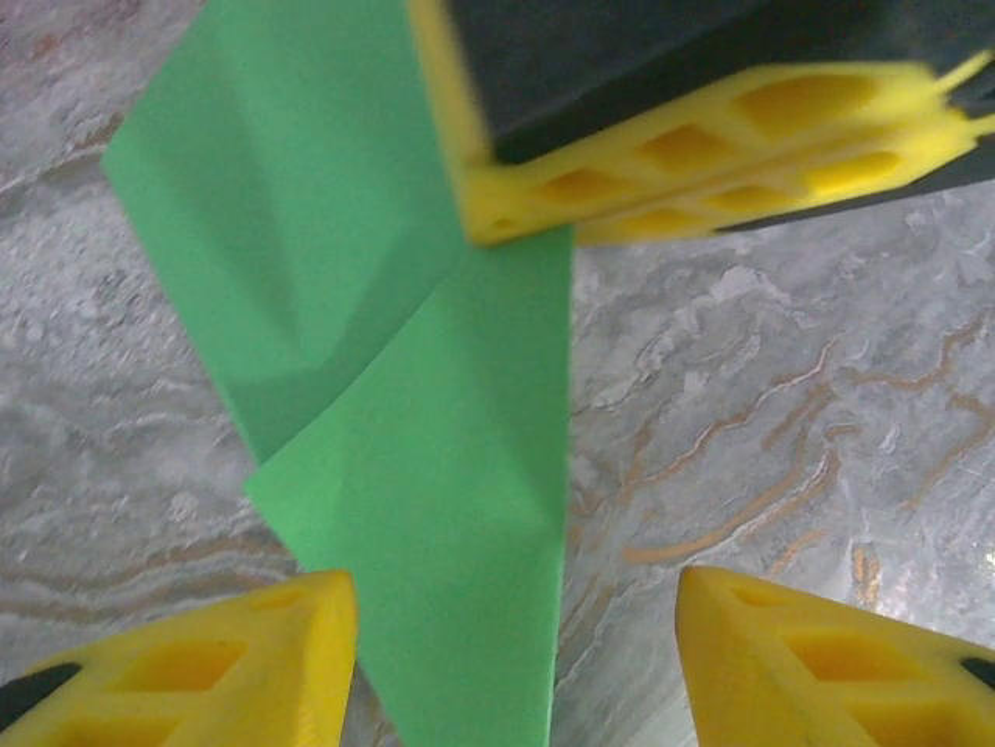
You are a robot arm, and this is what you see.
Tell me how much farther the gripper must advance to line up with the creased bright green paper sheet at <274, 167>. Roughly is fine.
approximately 68 millimeters
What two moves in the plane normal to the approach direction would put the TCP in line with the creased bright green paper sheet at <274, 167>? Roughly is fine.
52 millimeters left, 56 millimeters up
